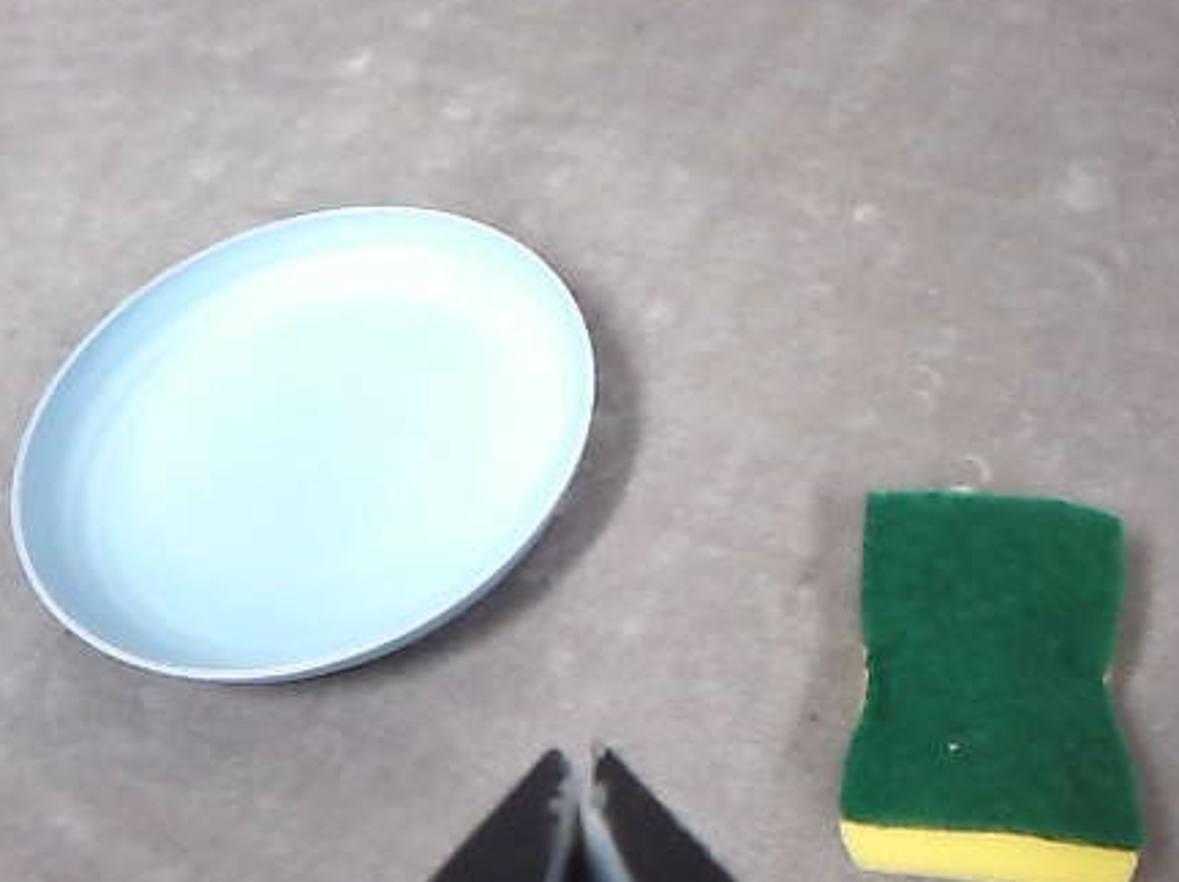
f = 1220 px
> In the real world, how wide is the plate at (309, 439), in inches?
about 7.8 inches
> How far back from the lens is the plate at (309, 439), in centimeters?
about 43.2 centimeters
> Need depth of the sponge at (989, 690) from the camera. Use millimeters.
about 310 millimeters
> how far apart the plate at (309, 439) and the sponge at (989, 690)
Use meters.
about 0.244 meters
